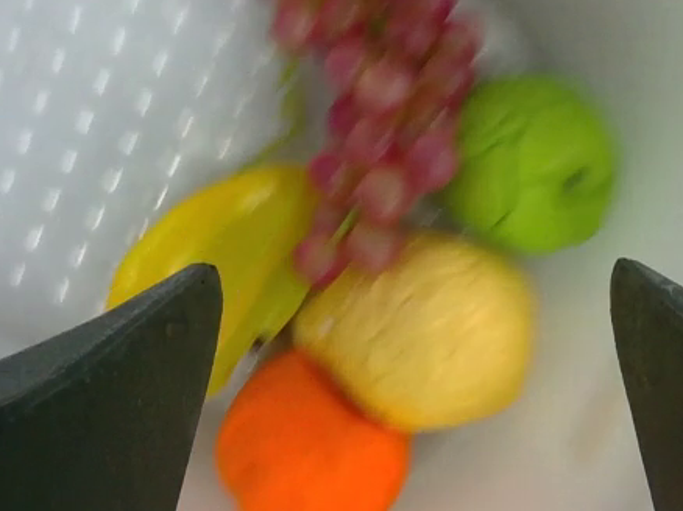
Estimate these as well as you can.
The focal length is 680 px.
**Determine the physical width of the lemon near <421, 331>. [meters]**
0.072 m

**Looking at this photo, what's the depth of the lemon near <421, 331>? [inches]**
8.9 in

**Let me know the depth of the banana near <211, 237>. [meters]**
0.233 m

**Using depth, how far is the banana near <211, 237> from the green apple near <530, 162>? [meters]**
0.112 m

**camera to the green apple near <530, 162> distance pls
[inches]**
8.8 in

